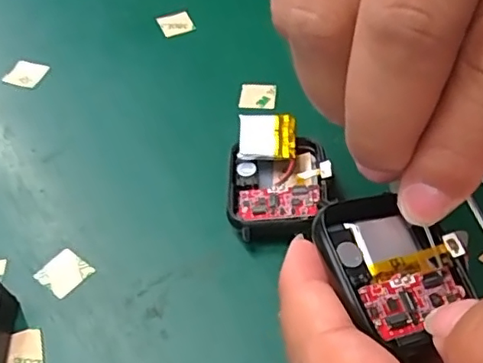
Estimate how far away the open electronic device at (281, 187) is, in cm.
21.8
